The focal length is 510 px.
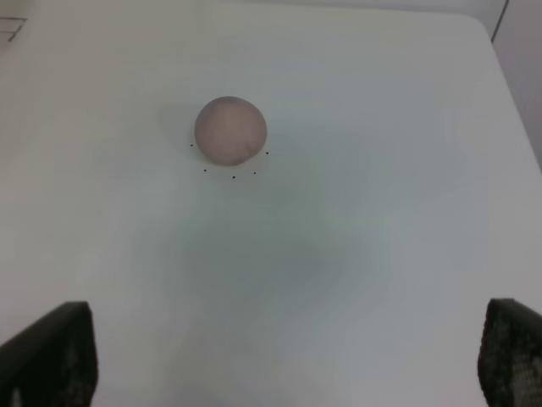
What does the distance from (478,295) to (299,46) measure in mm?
334

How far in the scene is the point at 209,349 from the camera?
1.127 feet

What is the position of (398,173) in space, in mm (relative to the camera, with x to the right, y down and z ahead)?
(110, -27, 455)

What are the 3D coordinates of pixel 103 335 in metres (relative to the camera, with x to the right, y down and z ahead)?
(-0.113, 0.087, 0.347)

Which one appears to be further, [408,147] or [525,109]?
[525,109]

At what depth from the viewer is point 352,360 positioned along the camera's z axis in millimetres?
343

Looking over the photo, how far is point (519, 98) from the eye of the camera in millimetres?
672

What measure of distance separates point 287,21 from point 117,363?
1.420ft

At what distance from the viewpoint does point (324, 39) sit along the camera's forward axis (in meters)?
0.586

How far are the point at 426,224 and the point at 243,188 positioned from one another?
0.153m

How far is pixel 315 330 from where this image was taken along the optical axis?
355 mm

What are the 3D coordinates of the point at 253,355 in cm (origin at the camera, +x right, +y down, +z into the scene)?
(-1.3, 10.0, 34.2)

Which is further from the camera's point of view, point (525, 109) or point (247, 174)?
point (525, 109)

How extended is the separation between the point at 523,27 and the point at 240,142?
1.406 ft

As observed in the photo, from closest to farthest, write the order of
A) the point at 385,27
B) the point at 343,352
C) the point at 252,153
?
the point at 343,352
the point at 252,153
the point at 385,27

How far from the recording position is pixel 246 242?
400mm

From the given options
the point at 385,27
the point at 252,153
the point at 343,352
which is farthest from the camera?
the point at 385,27

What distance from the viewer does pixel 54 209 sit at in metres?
0.414

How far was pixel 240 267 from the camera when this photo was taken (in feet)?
1.265

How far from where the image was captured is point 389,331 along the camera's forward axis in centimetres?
35.8

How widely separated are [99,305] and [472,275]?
27.2cm

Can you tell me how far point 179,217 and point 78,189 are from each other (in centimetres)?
9.0
